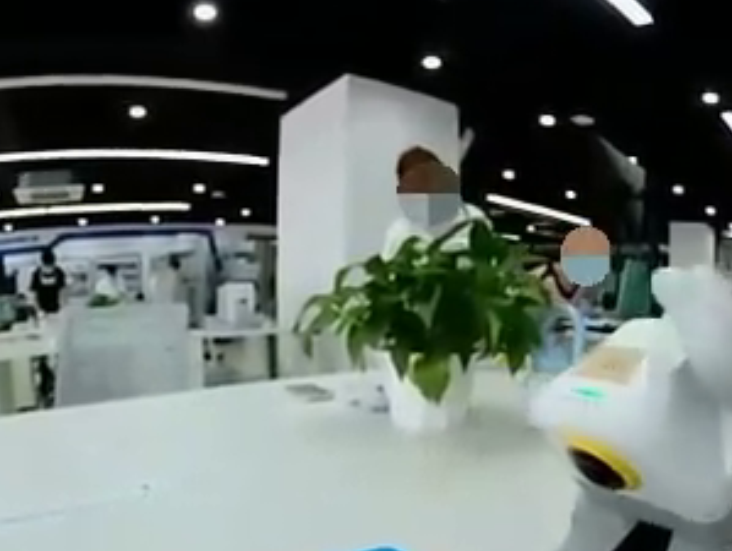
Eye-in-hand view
distance from camera to the point at <91, 182>	4672 millimeters
farther from camera (the point at <703, 532> vs the point at <395, 131>)	the point at <395, 131>
the point at <459, 412> distance to camera	820 millimeters
larger camera distance the point at <361, 108> or the point at <605, 478>	the point at <361, 108>
distance camera to the point at <187, 449>	692 millimeters
distance the point at <605, 478> to the point at <459, 412>	700 millimeters
